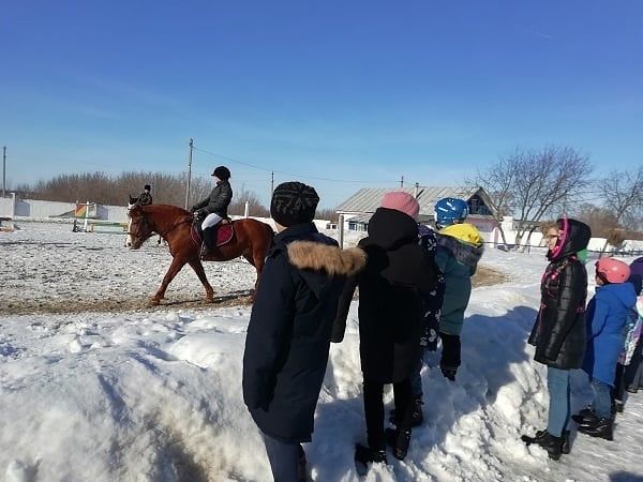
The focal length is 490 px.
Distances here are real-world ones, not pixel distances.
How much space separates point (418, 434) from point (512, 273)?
16.1 m

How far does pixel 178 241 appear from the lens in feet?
32.4

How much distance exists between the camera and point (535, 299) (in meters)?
9.66

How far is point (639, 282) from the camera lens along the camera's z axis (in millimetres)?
6238

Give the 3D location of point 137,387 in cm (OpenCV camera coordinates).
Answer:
(-117, 93, 314)

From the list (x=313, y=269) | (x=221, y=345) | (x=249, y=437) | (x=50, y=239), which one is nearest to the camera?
(x=313, y=269)

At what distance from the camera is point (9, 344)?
215 inches

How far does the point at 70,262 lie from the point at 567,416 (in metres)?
14.1

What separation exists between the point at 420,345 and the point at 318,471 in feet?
3.69

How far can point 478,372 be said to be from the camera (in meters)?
5.24

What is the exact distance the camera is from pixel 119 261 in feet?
51.9

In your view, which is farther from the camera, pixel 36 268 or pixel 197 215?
pixel 36 268

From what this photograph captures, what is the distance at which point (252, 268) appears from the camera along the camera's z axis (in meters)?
17.5

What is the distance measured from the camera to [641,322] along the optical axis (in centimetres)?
590

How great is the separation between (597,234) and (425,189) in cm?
1880

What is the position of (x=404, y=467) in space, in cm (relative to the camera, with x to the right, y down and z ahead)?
(61, 167, 363)

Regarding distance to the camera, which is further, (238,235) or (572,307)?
(238,235)

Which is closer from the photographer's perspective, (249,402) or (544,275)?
(249,402)

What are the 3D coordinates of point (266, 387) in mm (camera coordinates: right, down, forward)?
(-281, 744, 2506)

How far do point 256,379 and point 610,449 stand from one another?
3.98 meters

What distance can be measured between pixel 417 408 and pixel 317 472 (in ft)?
4.10

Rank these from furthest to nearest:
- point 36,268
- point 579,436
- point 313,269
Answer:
1. point 36,268
2. point 579,436
3. point 313,269

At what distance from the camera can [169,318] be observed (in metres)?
6.60
